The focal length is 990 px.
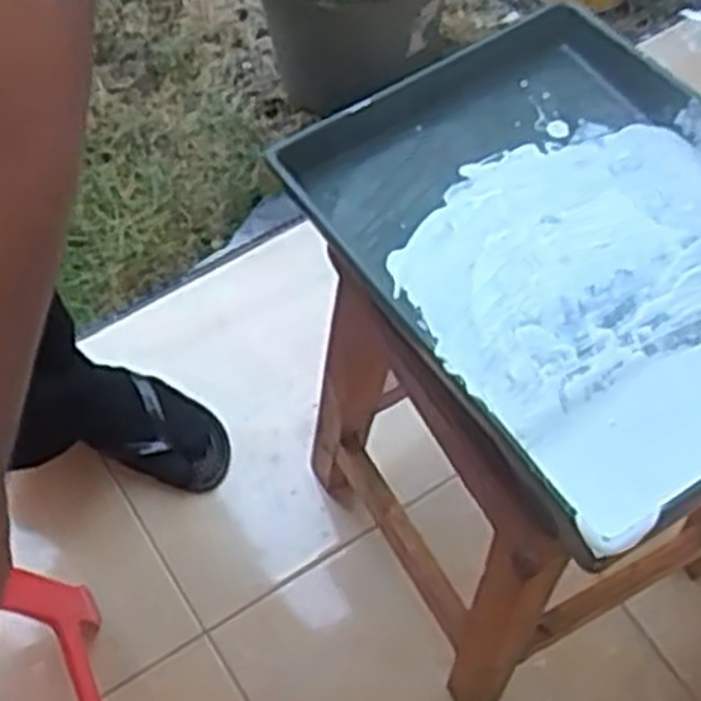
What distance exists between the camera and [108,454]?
1.152m

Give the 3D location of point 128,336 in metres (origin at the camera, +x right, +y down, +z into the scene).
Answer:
(-0.288, -0.017, 1.300)

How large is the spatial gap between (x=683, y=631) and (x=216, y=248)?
31.59 inches

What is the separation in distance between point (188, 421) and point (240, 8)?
0.784 metres

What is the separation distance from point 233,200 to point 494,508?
0.885 meters

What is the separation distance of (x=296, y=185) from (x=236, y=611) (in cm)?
57.3

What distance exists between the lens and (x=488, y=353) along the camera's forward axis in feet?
2.139

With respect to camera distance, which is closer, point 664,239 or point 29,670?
point 664,239

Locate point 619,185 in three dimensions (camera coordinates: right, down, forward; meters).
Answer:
(0.200, -0.122, 0.744)

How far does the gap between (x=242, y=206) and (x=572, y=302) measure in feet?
2.795

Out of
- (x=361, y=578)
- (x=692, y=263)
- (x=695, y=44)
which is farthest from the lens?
(x=695, y=44)

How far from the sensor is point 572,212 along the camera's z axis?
74.1 centimetres

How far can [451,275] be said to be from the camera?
0.702 meters

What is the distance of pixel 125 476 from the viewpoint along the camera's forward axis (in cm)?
116.8

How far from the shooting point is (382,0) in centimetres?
135.5

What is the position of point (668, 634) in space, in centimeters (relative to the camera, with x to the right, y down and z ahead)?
(35.8, 31.9, 109.1)

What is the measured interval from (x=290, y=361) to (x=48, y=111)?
0.829m

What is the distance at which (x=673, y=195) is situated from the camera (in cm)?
71.3

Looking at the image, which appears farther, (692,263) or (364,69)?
(364,69)

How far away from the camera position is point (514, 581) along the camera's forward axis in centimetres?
72.6

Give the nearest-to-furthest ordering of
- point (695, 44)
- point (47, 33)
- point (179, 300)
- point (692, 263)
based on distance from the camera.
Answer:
1. point (47, 33)
2. point (692, 263)
3. point (179, 300)
4. point (695, 44)

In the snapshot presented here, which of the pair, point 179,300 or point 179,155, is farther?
point 179,155

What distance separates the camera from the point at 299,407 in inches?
47.10
